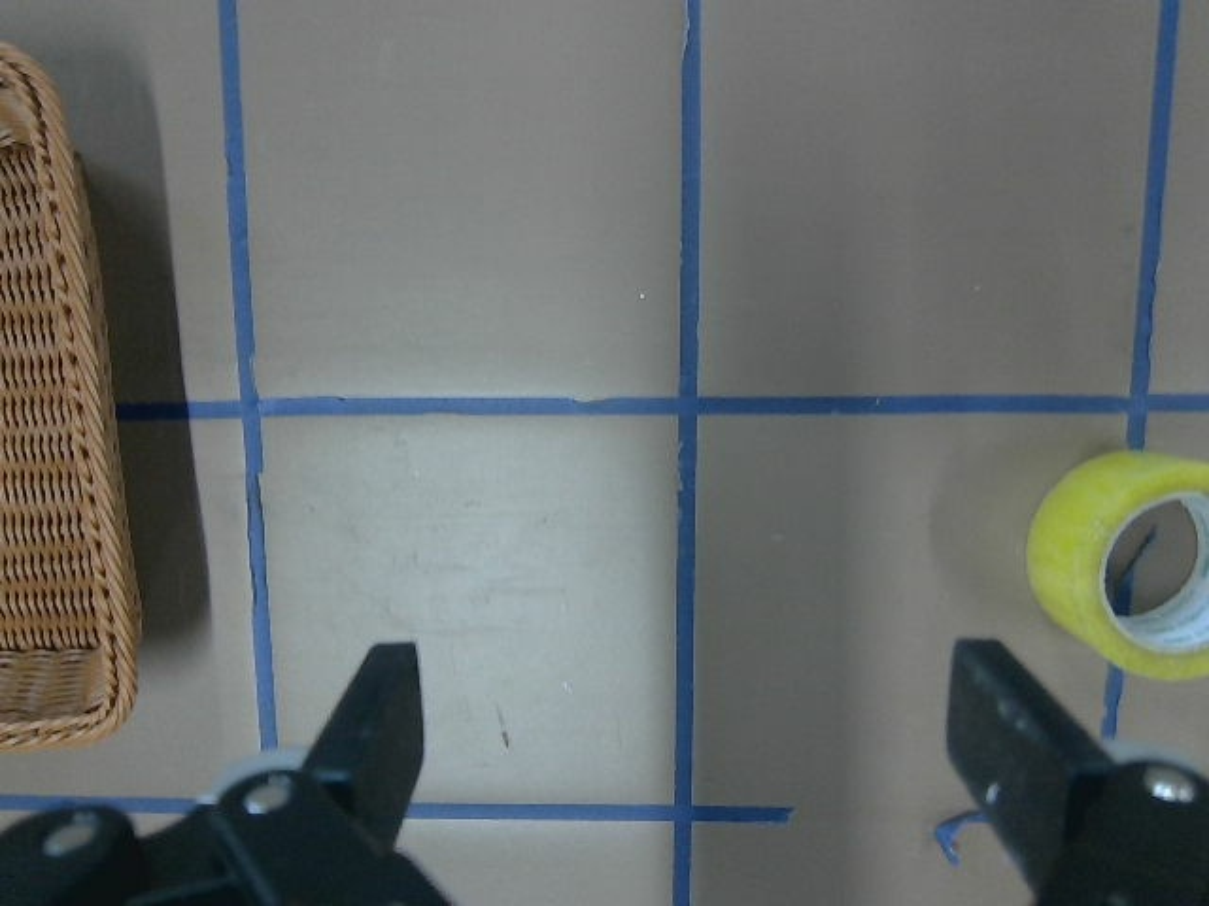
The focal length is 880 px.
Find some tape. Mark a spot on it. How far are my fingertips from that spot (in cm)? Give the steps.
Where the fingertips would meet: pixel (683, 664), depth: about 15.9 cm
Tape: pixel (1160, 642), depth: about 44.8 cm
Forward = object depth - fingertip depth = 44.8 - 15.9 = 28.9 cm
Right of the fingertips: about 26.3 cm
Down from the fingertips: about 5.9 cm
Total distance = sqrt(forward^2 + right^2 + down^2) = sqrt(28.9^2 + 26.3^2 + 5.9^2) = 39.5 cm
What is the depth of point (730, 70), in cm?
44.8
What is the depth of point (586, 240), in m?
0.46
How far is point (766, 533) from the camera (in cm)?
48.1
